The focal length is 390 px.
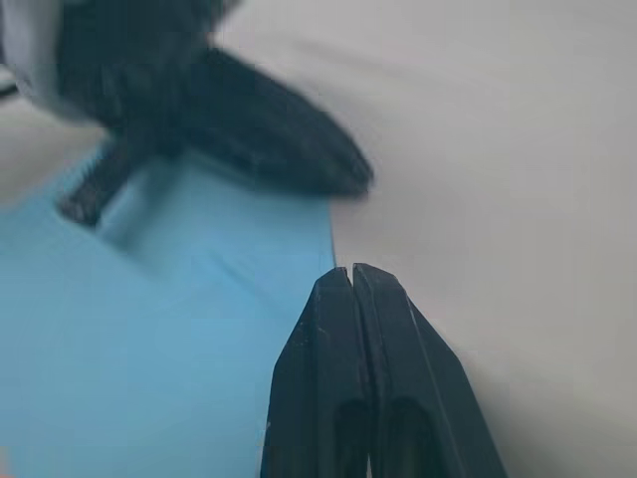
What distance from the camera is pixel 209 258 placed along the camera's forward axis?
12.5 cm

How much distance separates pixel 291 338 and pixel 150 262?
0.08m

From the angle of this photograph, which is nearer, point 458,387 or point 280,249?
point 458,387

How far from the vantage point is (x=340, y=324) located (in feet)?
0.23

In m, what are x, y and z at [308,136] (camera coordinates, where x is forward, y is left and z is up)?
(0.130, 0.004, 0.033)

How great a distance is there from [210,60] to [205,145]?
29mm

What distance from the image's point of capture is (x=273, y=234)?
0.433 ft

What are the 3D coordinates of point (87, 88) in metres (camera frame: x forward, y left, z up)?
(0.114, 0.069, 0.044)

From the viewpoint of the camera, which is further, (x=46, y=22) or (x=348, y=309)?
(x=46, y=22)

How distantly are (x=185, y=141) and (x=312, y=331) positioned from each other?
9.7 cm

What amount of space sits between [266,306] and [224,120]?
6.3 cm

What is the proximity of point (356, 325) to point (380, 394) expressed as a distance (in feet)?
0.04

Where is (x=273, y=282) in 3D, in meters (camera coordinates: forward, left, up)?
(0.117, 0.014, -0.014)

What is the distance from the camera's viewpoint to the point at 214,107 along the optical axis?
0.13 m

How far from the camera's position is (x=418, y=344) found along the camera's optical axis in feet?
0.21

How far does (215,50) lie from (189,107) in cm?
2.3

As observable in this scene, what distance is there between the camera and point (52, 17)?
0.10m

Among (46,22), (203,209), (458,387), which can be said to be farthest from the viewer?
(203,209)

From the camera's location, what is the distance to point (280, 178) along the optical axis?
133 millimetres

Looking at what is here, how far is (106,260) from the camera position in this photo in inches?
5.12

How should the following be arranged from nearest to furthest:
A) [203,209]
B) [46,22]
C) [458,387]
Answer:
1. [458,387]
2. [46,22]
3. [203,209]

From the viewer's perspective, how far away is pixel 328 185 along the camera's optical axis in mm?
133

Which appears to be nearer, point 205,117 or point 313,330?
point 313,330
